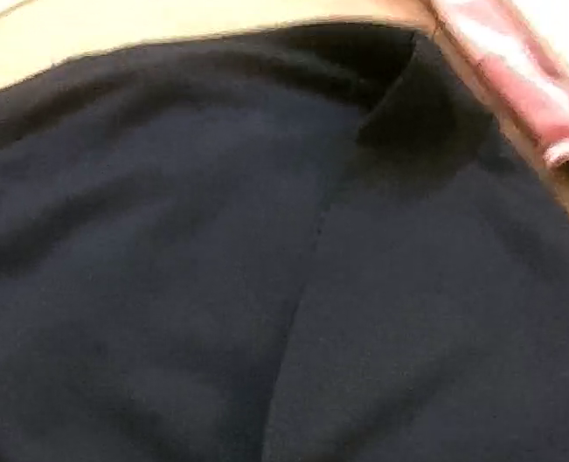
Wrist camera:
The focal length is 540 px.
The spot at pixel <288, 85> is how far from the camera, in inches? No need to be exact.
approx. 8in
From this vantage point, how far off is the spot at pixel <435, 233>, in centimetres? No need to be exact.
approx. 17cm
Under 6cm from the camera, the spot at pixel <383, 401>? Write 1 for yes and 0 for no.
0
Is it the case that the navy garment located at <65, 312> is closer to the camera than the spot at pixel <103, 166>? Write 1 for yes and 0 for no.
1
